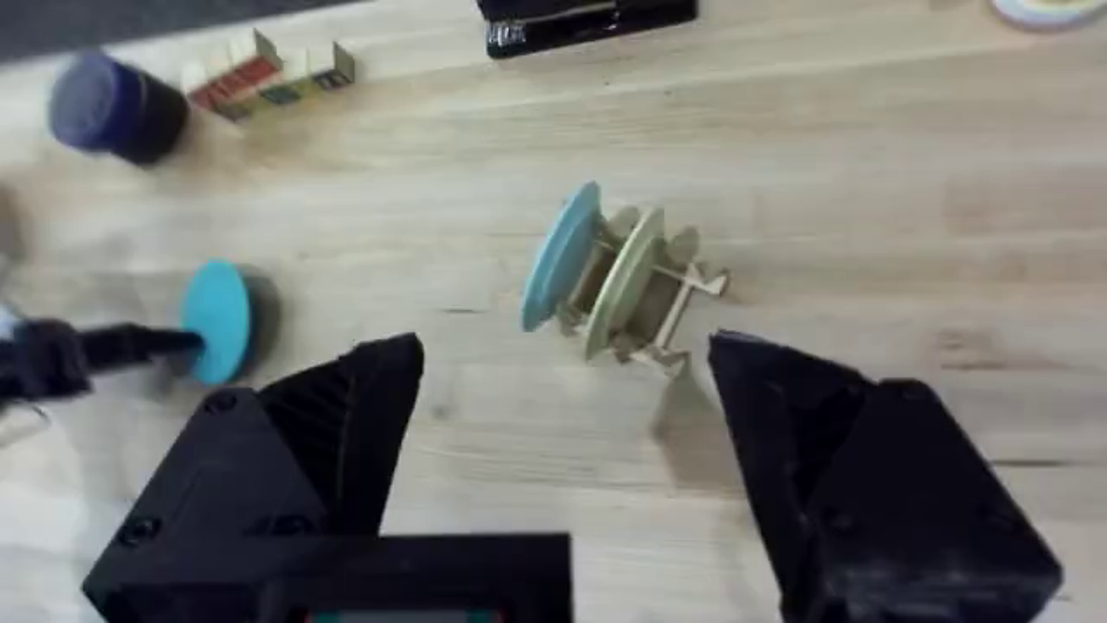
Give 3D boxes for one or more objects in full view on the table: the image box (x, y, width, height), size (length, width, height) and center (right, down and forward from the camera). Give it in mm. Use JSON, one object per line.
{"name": "wooden letter block", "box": [310, 43, 46, 47], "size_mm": [31, 30, 31], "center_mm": [-210, -233, 609]}
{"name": "wooden letter block", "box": [259, 50, 61, 56], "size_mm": [60, 32, 31], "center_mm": [-256, -227, 623]}

